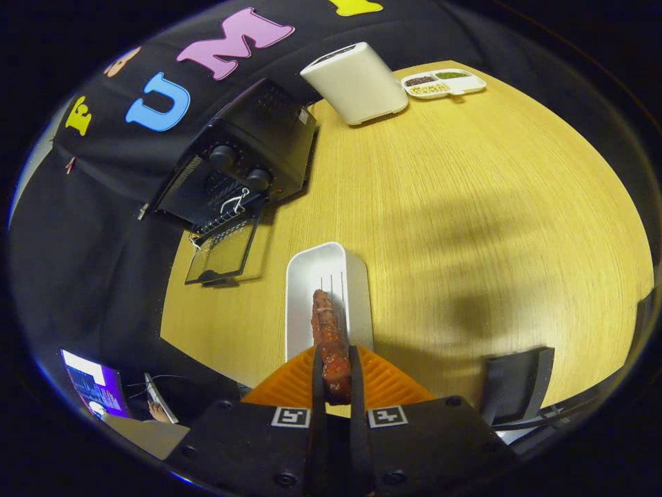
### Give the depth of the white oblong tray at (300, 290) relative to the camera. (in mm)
I'd estimate 226 millimetres.

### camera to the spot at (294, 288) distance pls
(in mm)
The depth is 221 millimetres.

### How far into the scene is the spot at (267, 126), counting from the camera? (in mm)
It's 287 millimetres away.

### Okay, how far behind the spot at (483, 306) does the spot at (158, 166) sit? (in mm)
Just about 618 millimetres.

